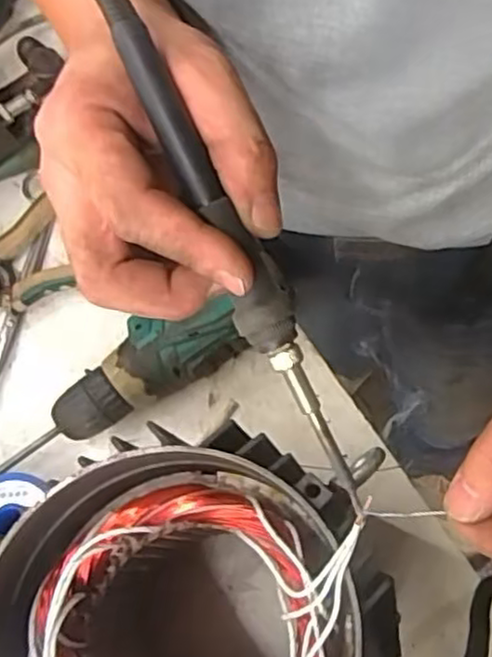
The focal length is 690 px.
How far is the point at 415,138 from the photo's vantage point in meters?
0.332

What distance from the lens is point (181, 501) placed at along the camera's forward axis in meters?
0.330

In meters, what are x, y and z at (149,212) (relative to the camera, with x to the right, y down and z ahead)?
(-0.030, -0.038, 0.243)

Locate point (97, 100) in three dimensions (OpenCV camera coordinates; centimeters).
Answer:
(-4.9, -7.7, 25.6)

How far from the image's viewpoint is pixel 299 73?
0.312 m

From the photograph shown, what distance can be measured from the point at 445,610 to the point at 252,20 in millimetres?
380

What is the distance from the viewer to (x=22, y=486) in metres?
0.467

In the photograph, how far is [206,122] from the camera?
0.852 feet

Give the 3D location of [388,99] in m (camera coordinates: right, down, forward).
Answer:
(0.066, -0.103, 0.314)

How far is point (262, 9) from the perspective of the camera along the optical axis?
297mm

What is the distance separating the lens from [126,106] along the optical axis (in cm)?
26.0

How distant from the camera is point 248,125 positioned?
0.839 ft

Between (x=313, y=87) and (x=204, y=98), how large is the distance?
7.7 centimetres

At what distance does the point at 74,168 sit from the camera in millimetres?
257

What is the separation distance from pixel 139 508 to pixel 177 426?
0.196 meters

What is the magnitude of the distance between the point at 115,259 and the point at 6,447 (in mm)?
325
